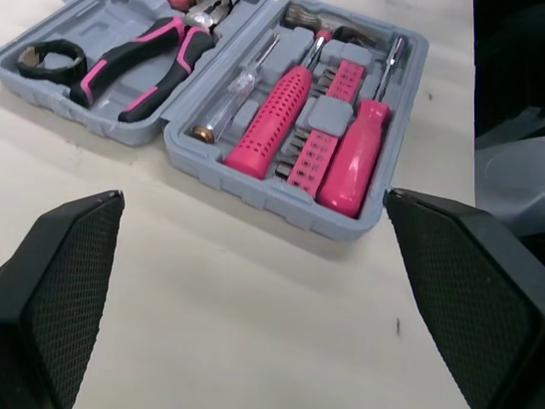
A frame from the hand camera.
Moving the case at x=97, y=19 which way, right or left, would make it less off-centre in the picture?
right
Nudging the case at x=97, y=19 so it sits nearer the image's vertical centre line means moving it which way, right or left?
right
